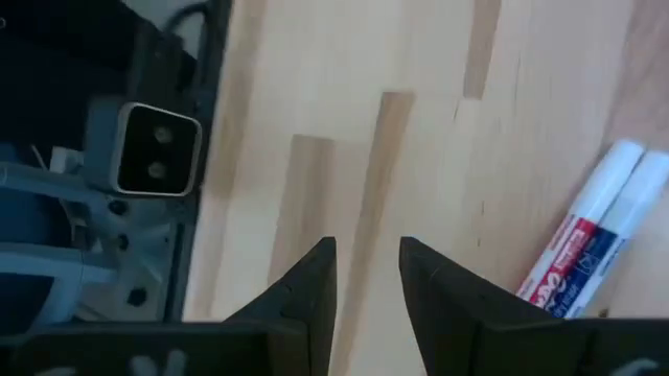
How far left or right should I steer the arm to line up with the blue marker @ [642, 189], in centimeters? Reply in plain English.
The left/right gap between the gripper fingers and the blue marker @ [642, 189] measures 9.3 cm right.
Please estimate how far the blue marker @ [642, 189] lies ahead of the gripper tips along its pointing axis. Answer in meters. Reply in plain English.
Depth-wise, along the approach, the blue marker @ [642, 189] lies in front of the fingers by 0.011 m.
